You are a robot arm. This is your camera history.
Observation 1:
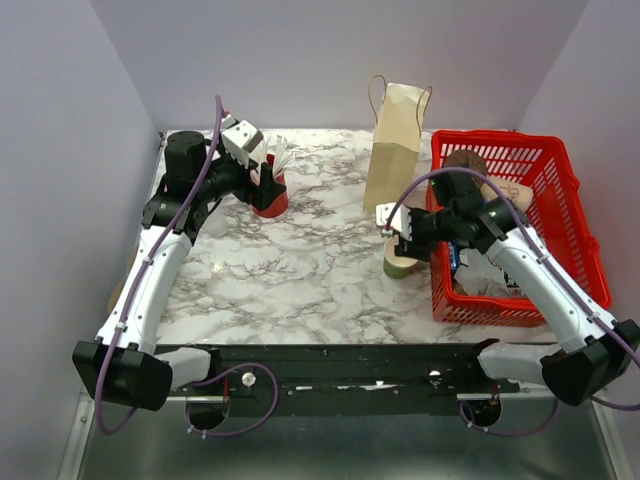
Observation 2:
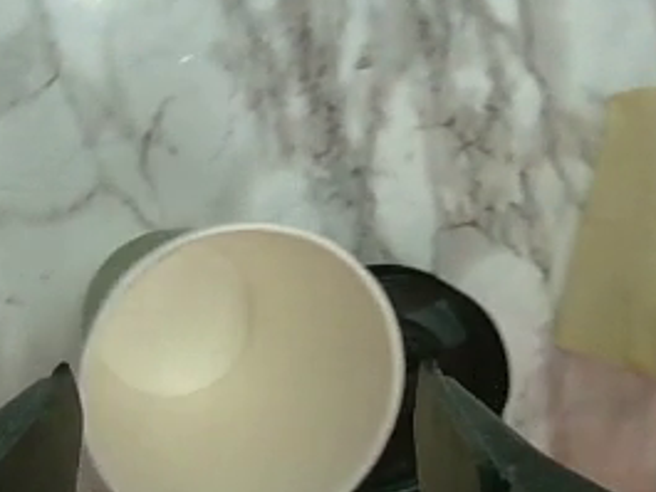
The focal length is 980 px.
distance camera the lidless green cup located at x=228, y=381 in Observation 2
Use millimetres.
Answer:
362 millimetres
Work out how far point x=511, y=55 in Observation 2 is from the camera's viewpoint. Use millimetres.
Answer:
394 millimetres
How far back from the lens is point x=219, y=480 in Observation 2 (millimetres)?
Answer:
285 millimetres
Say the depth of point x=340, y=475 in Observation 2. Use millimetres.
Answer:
273 millimetres
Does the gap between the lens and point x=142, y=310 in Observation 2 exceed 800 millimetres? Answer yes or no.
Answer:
No
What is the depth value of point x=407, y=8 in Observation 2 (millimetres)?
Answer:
377 millimetres
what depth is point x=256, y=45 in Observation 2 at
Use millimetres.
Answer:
359 millimetres
